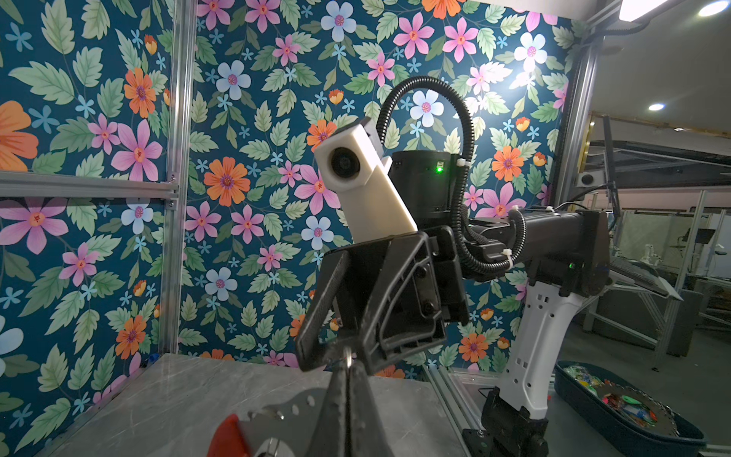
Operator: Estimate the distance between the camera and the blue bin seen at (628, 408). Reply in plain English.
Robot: Somewhere near 599 millimetres.
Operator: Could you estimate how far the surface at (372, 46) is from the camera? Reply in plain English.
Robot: Close to 648 millimetres.
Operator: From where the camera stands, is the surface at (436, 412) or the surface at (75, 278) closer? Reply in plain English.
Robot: The surface at (75, 278) is the nearer one.
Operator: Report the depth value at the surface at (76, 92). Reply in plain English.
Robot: Its depth is about 407 millimetres.
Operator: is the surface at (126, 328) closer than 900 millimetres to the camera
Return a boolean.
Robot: true
